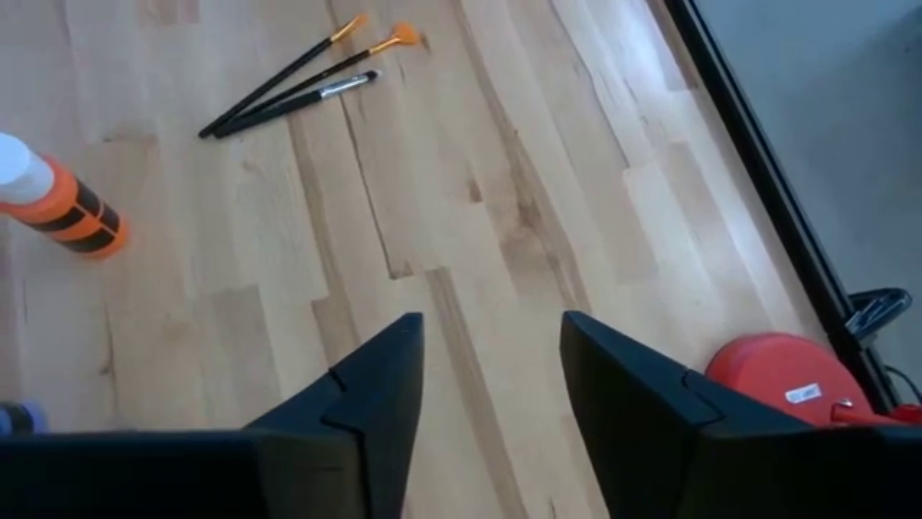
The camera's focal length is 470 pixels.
Prompt: In the camera's view, which way, right or left, should the white cap seen at (26,175) be pushed to move it toward the gripper?
Response: right

Prompt: Which direction, left or right, do you sweep the orange white-capped bottle seen at (46,199) to get it closer to the gripper, as the camera sees it?
Response: right

